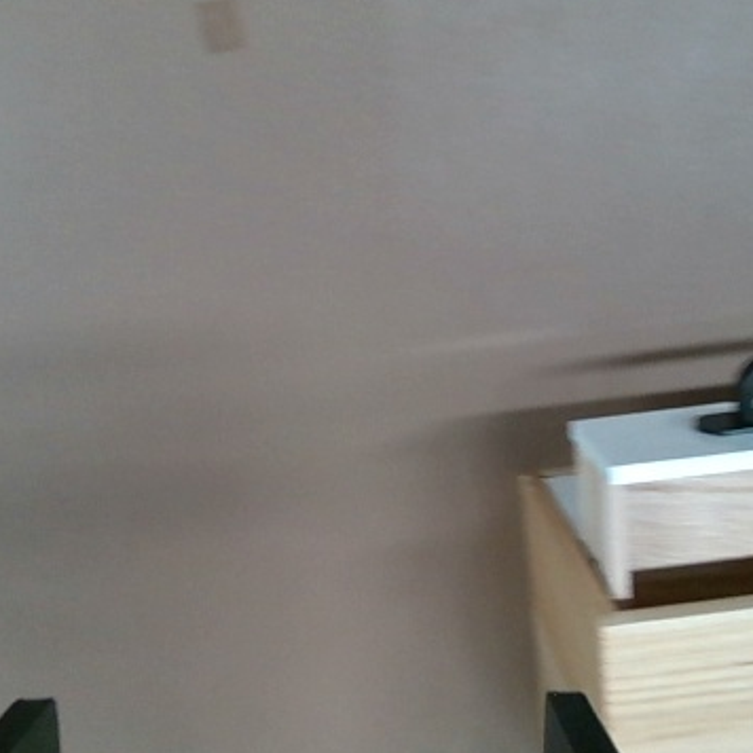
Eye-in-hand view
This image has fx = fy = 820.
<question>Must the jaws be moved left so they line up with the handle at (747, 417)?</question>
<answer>nope</answer>
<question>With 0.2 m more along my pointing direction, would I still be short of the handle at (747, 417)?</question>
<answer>yep</answer>
